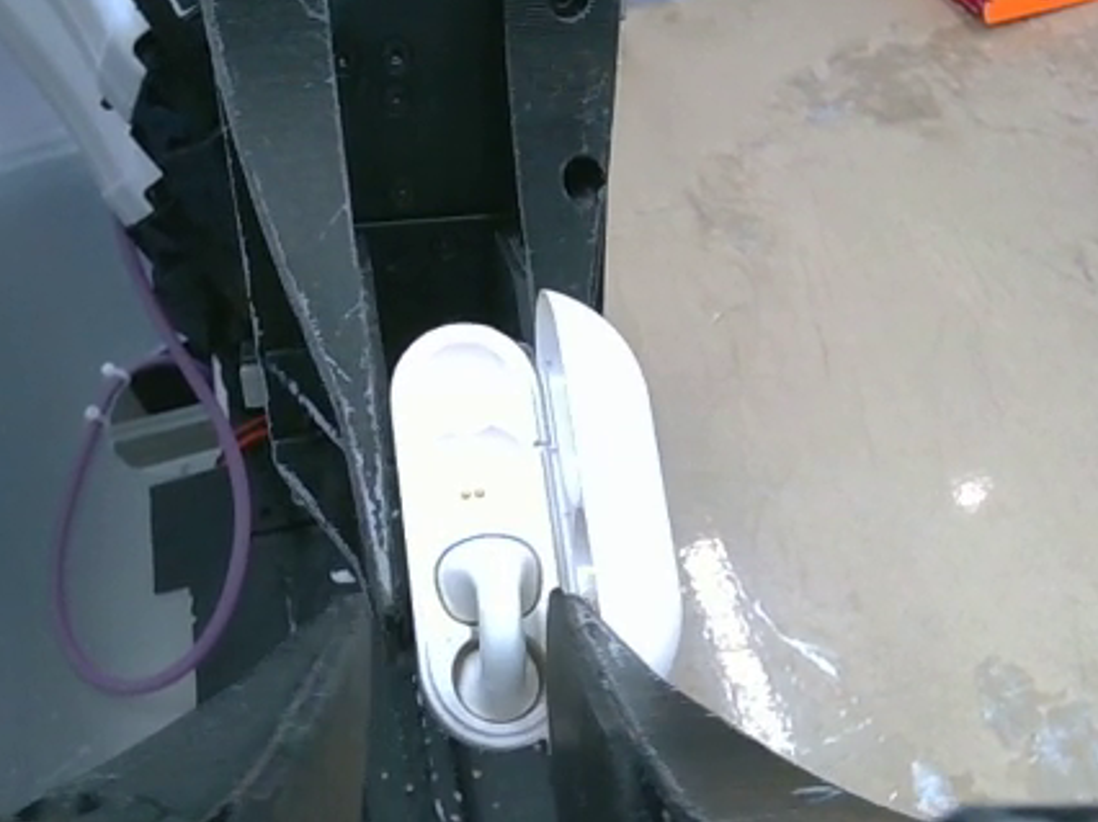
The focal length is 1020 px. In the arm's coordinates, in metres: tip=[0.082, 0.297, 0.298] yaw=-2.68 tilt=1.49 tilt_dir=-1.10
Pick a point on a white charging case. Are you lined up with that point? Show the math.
White charging case: pixel (537, 452)
Spot straight below the gripper: (454, 614)
Offset right in the picture: about 0.014 m
Offset up in the picture: about 0.026 m
Picture right, in the arm's axes = (cos(yaw), sin(yaw)) = (cos(-2.68), sin(-2.68)) = (-0.895, -0.445)
Picture up, in the arm's axes = (-sin(yaw), cos(yaw)) = (0.445, -0.895)
Move = offset right * picture right + offset up * picture up = 0.014 * (-0.895, -0.445) + 0.026 * (0.445, -0.895) = (-0.001, -0.029) m
Target = tip + move = (0.082, 0.297) + (-0.001, -0.029) = (0.081, 0.268) m
Distance to move = sqrt((-0.001)^2 + (-0.029)^2) = 0.029 m
Lined up (within 0.02 m)? 0.029 >= 0.02, so no
